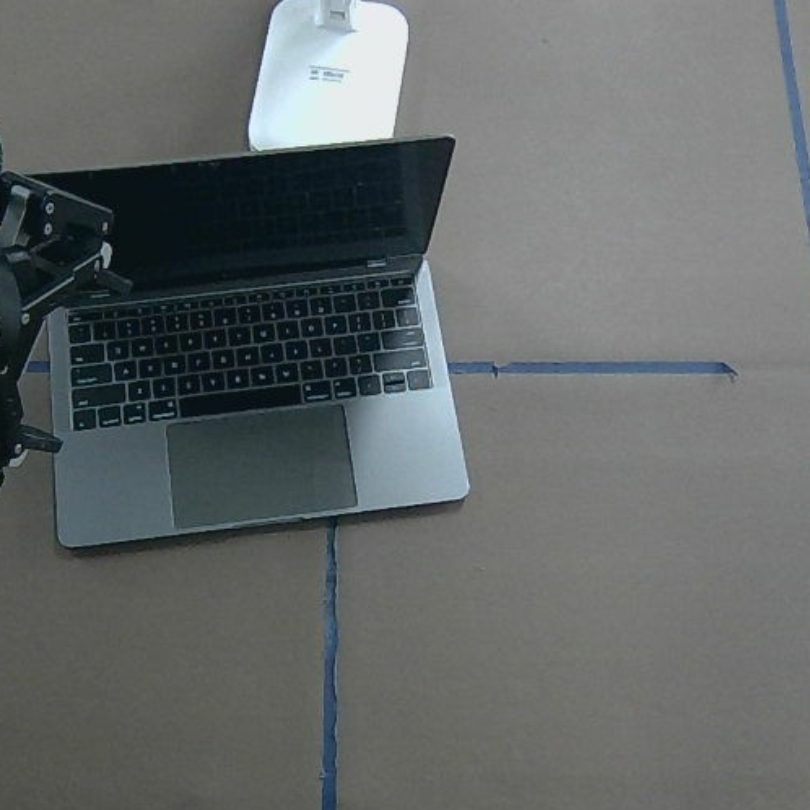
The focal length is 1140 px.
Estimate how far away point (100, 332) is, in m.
0.90
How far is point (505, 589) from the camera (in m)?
0.83
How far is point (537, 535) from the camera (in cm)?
85.3
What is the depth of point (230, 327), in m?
0.90
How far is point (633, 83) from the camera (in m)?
0.99
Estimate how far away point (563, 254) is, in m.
0.94
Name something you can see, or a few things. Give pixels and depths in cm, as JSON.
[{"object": "grey open laptop", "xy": [235, 339], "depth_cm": 89.5}, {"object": "white desk lamp", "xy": [330, 65], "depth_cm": 97.0}]
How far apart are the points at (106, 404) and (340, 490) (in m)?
0.19
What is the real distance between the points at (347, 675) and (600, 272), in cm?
39.3
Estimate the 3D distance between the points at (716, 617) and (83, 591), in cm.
46.1
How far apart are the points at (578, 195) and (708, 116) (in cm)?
14.2
